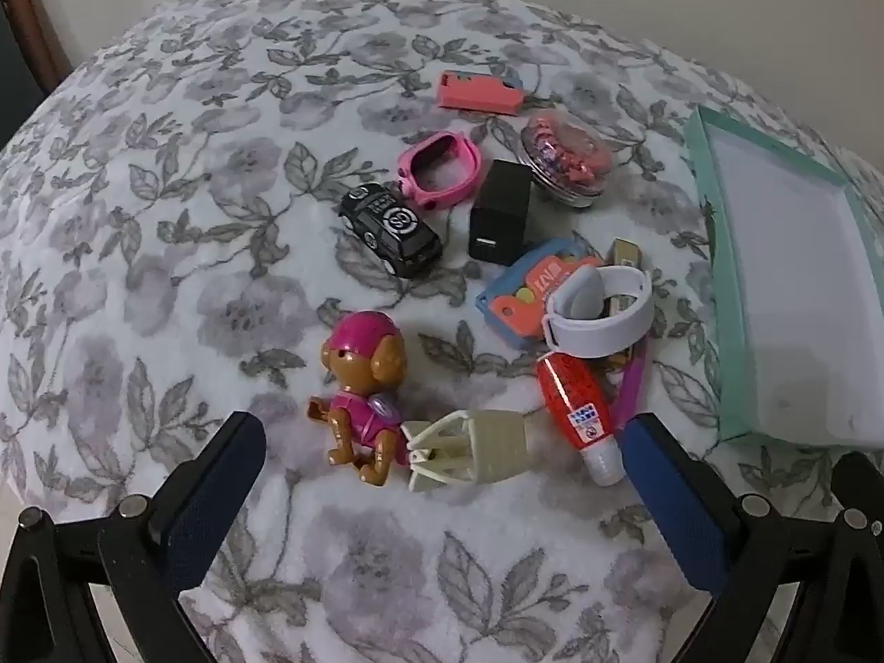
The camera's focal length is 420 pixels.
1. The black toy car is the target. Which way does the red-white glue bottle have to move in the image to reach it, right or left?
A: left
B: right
A
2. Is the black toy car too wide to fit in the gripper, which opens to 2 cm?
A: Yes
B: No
A
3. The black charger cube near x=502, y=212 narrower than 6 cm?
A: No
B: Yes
B
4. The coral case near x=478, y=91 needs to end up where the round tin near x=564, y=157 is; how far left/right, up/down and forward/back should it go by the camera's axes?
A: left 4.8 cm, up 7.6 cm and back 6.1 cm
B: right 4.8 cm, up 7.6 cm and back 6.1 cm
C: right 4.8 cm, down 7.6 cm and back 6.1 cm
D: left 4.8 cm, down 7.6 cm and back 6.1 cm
C
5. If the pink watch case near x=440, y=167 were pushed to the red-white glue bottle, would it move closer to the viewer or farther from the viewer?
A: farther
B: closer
B
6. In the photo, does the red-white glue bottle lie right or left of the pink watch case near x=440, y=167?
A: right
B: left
A
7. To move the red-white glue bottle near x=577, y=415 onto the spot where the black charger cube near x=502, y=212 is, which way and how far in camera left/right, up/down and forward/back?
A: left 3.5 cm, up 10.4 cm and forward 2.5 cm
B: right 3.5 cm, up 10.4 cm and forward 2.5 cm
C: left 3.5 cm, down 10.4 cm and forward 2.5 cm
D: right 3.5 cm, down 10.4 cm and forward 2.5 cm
A
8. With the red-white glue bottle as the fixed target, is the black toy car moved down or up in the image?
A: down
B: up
A
